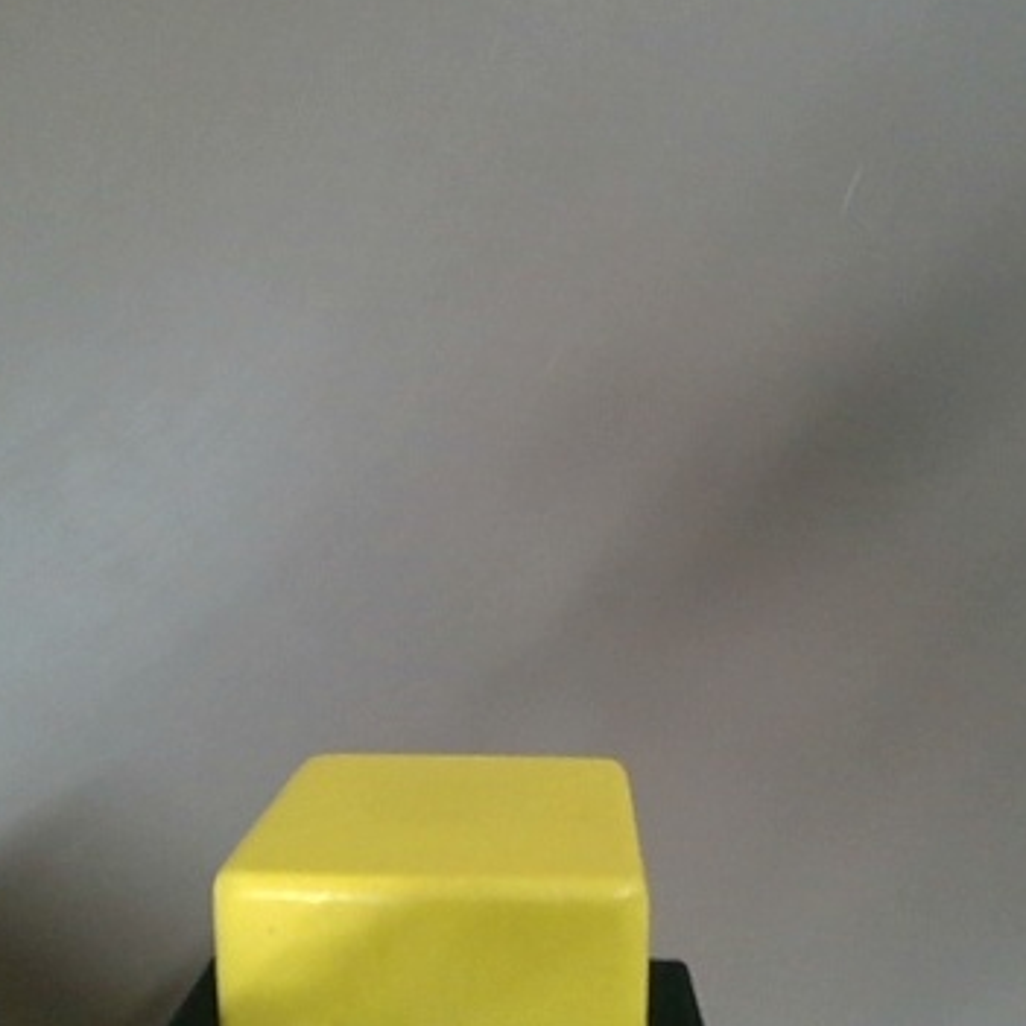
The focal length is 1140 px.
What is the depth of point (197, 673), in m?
0.450
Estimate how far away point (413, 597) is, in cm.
45.0
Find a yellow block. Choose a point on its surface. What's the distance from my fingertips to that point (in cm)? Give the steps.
Where the fingertips would meet: pixel (453, 1024), depth ≈ 16.4 cm
Yellow block: pixel (434, 922), depth ≈ 13.1 cm
Forward = object depth − fingertip depth = 13.1 − 16.4 = -3.3 cm
Right of the fingertips ≈ 0.0 cm
Down from the fingertips ≈ -2.4 cm
Distance = √(forward² + right² + down²) = √((-3.3)² + 0.0² + (-2.4)²) = 4.1 cm
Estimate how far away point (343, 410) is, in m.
0.434
